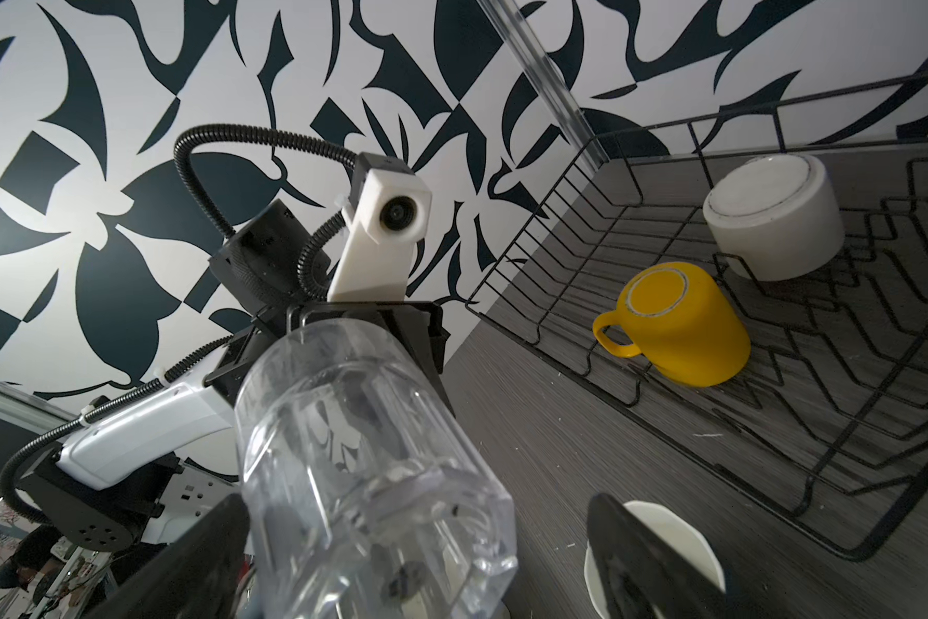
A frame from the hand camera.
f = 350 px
> What is the vertical displacement of the white mug located at (774,217) from the gripper axis in the gripper's own frame? (Unit: inches)
Not visible? Then just say "N/A".
0.8 inches up
> Locate a yellow mug and estimate the distance from the camera (inches). Not visible? Then just say "N/A".
(682,324), 11.5 inches
